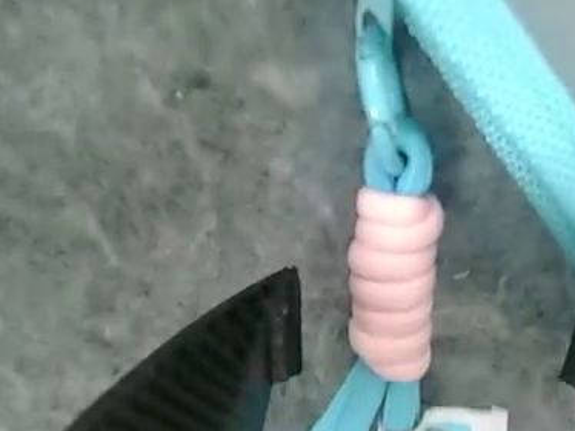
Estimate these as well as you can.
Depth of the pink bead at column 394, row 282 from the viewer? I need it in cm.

Around 12.0 cm

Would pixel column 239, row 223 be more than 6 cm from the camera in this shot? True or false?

True

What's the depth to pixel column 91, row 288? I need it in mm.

Around 136 mm

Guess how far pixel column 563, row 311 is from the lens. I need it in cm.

Around 13.0 cm

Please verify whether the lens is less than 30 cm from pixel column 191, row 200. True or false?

True

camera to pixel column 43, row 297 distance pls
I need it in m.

Around 0.138 m

